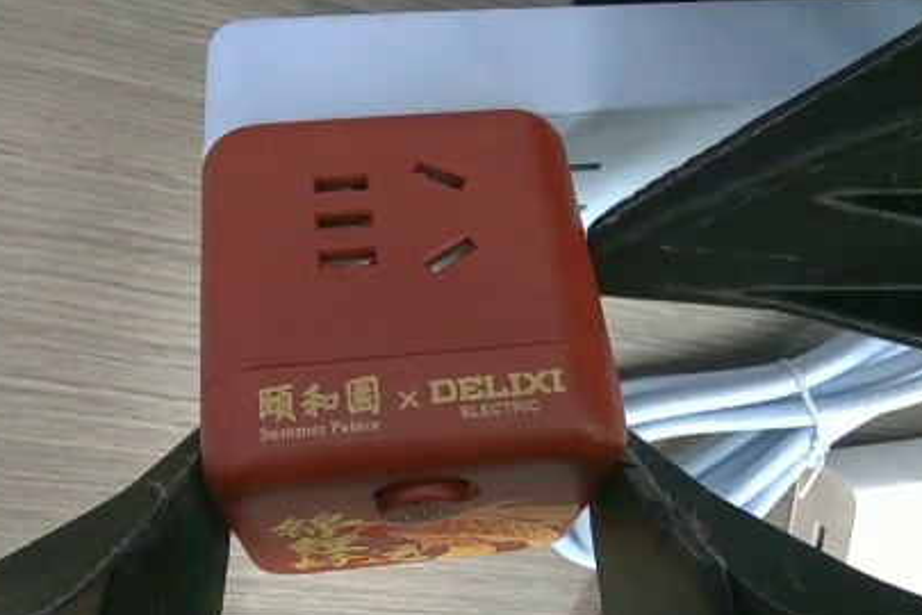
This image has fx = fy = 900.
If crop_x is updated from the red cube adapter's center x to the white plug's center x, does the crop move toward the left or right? right
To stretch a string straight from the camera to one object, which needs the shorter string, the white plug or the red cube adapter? the red cube adapter
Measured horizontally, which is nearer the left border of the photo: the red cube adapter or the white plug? the red cube adapter
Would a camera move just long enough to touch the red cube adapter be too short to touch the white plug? yes
